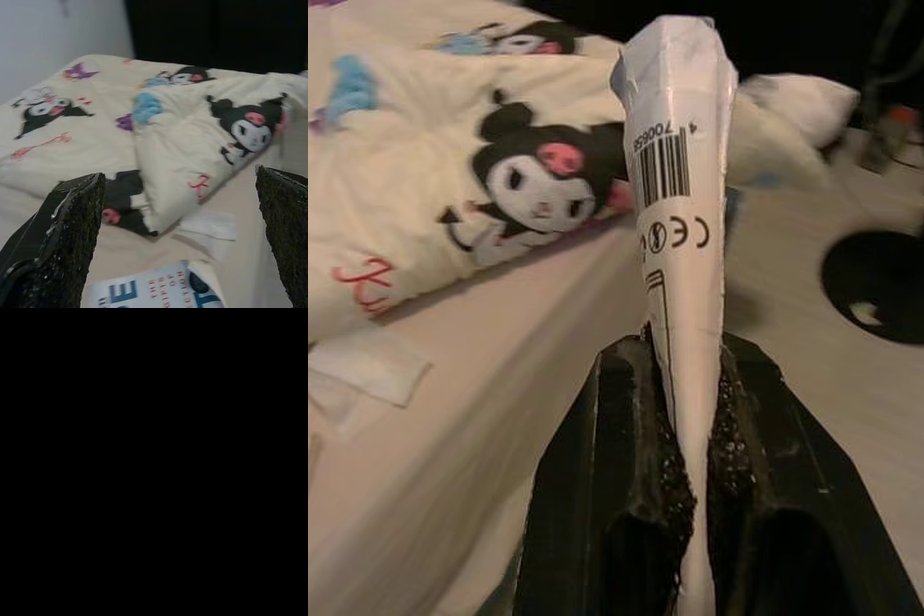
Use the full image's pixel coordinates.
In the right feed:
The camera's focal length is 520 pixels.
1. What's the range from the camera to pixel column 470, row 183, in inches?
around 18.6 inches
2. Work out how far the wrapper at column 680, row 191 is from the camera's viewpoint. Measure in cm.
around 8.5 centimetres
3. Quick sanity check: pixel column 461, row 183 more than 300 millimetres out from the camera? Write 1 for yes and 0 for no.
1
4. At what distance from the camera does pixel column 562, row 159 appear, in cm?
around 48.9 centimetres
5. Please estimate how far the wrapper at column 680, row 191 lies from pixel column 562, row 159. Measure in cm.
around 42.6 centimetres
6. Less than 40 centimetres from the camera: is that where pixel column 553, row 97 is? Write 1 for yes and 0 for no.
0
